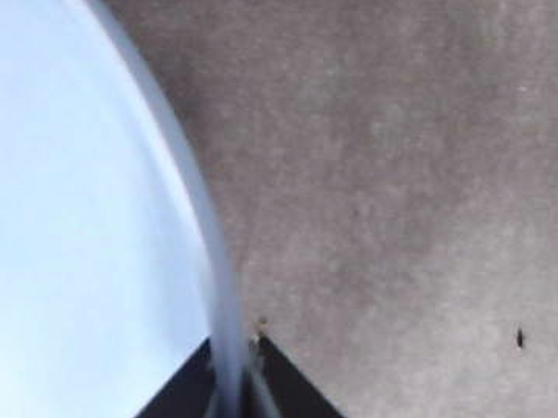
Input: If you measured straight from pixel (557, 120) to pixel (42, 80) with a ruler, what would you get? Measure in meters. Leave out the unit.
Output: 0.153
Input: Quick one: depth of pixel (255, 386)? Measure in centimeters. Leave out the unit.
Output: 11.0
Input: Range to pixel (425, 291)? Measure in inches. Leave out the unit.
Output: 9.1
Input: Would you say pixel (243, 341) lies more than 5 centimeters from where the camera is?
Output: Yes
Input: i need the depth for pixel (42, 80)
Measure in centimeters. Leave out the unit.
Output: 15.7
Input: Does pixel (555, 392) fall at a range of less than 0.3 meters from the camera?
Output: Yes
